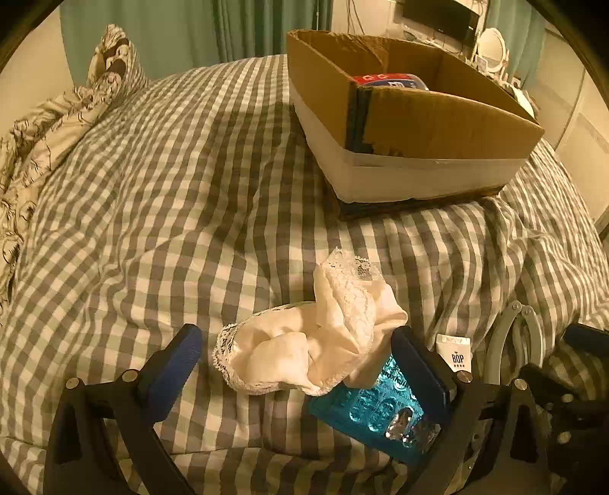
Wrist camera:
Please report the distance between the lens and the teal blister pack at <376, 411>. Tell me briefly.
Somewhere near 10.7 cm.
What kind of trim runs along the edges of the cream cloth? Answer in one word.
Lace
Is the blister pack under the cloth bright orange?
No, it's teal blue.
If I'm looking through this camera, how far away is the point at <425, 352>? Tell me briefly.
Maybe 8.0 cm.
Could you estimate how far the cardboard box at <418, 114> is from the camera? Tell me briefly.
9.0 cm or so.
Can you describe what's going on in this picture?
A gripper's dark jaws are positioned around a bunched-up, cream-coloured cloth on a checked bedspread, with a blister pack beside it and an open cardboard box behind.
